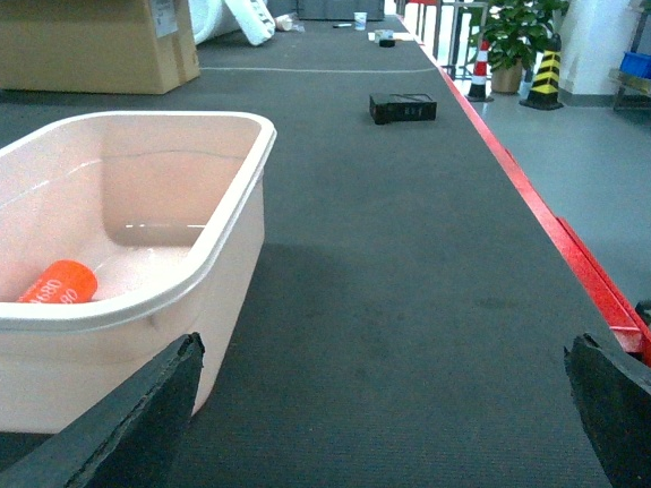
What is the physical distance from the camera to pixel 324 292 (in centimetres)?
47.2

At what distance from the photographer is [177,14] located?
1.243 m

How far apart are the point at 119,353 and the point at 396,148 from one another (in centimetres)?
69.0

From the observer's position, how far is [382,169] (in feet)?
2.508

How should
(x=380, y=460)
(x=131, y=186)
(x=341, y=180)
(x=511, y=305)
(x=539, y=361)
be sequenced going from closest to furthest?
(x=380, y=460) < (x=539, y=361) < (x=511, y=305) < (x=131, y=186) < (x=341, y=180)

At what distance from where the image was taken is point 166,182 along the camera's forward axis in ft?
1.693

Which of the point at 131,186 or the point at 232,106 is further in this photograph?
the point at 232,106

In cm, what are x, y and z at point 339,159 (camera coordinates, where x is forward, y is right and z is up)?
(80.7, 2.4, 15.2)

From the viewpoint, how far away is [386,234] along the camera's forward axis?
57.7 cm

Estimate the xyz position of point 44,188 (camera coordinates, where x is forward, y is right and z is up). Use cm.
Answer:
(44.3, -27.1, 5.4)

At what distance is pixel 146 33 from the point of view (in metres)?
1.113

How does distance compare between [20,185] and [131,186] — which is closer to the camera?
[20,185]

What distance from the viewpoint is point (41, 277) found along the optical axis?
1.344ft

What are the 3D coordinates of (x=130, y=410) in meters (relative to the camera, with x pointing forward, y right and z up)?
(0.077, -0.033, -0.028)

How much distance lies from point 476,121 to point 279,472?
0.892 metres

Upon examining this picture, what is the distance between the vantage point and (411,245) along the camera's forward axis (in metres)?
0.554

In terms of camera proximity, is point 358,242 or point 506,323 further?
point 358,242

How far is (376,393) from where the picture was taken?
361mm

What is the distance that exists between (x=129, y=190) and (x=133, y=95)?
0.800 m

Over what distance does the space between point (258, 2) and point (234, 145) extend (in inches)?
72.55

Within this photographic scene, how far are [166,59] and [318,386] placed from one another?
1.107m

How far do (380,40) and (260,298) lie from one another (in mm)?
1783

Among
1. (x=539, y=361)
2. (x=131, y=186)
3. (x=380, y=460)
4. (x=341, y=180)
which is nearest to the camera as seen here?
(x=380, y=460)
